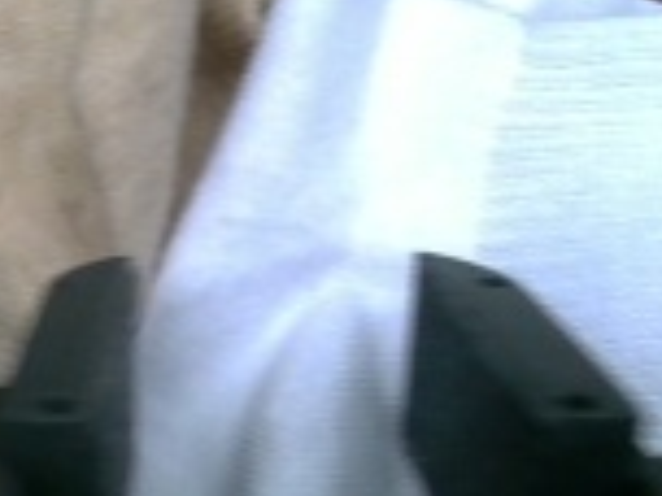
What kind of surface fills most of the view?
Pale, fabric-like material
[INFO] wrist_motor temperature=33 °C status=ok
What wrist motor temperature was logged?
The logged wrist motor temperature was 33 °C.
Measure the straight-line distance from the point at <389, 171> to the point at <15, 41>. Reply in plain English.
Around 53 mm.
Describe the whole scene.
Two dark gripper fingers reach in from the bottom of a blurry close-up. Between and behind them is pale, bluish-white material that looks like cloth, with a ribbed area on the right. A tan, soft-looking material fills the left side.
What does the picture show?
It shows a blurry close-up of two dark gripper fingers over whitish, cloth-like material, with something tan at the left.
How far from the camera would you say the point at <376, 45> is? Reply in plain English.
Maybe 123 mm.
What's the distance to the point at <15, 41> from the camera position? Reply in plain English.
123 mm, roughly.
